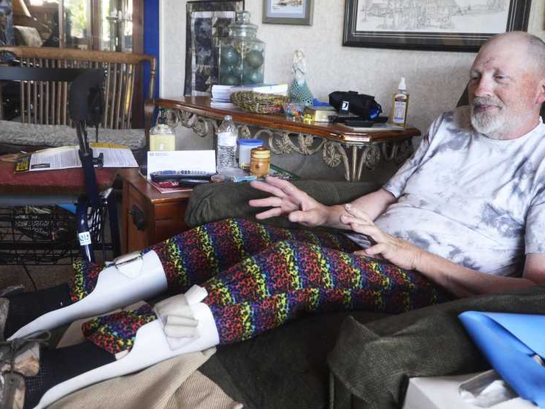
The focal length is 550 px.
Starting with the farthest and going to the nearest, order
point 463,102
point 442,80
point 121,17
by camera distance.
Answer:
1. point 121,17
2. point 442,80
3. point 463,102

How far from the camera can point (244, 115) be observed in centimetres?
222

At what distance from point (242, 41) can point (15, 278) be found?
4.91 ft

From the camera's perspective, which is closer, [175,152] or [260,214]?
[260,214]

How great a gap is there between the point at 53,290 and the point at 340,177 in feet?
5.39

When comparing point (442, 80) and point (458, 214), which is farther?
point (442, 80)

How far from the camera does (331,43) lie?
2.50m

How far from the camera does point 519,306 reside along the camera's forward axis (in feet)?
3.07

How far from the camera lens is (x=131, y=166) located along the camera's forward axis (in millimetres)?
1771

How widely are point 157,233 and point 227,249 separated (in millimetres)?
341

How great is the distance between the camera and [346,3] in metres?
2.39

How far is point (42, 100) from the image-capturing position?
127 inches

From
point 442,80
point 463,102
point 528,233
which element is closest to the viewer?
point 528,233

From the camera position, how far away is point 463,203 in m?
1.44

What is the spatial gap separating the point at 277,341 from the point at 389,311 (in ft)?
0.94

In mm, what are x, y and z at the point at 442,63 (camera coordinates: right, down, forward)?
(648, -540, 2127)

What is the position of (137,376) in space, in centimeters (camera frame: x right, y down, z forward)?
(-26, 34, 106)

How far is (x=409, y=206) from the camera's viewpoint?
60.3 inches

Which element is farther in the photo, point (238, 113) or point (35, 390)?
point (238, 113)

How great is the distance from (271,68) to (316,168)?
0.56m

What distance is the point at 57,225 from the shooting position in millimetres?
1656

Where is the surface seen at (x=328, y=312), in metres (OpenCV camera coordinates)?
(0.12, 0.23, 1.18)

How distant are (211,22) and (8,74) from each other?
206 centimetres
